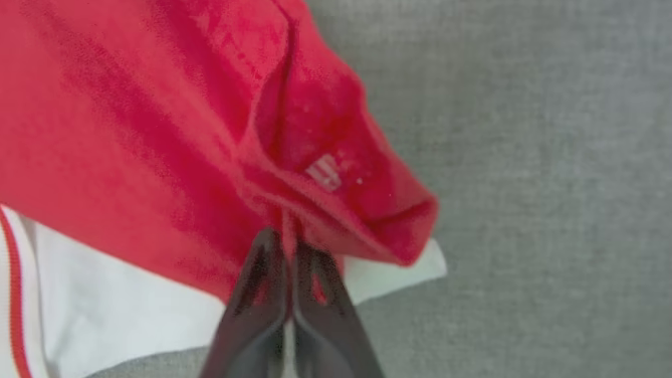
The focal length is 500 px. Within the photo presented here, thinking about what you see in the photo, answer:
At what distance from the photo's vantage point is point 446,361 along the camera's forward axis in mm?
145

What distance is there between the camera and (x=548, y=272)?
13.8 centimetres

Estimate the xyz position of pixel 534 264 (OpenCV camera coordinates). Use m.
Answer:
(0.053, 0.020, 0.137)

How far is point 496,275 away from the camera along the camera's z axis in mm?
139

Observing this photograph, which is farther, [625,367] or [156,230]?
[625,367]

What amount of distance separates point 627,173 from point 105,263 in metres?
0.14

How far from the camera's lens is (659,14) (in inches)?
5.00

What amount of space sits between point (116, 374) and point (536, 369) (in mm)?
131

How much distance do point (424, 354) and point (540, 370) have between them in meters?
0.03

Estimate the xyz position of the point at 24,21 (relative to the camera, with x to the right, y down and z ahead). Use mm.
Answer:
(-81, -44, 121)

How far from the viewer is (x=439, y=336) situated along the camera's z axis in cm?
14.3

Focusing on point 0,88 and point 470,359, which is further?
point 470,359

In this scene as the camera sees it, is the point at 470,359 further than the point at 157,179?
Yes

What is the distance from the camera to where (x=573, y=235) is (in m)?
0.14

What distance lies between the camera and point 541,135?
0.13 m

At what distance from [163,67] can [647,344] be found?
15.0cm

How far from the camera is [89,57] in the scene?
122 mm

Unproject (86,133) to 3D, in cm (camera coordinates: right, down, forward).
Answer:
(-6.6, -1.5, 12.4)

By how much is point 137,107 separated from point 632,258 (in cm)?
13.6

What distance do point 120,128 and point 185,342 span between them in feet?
0.21

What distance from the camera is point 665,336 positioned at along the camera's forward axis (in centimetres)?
14.1
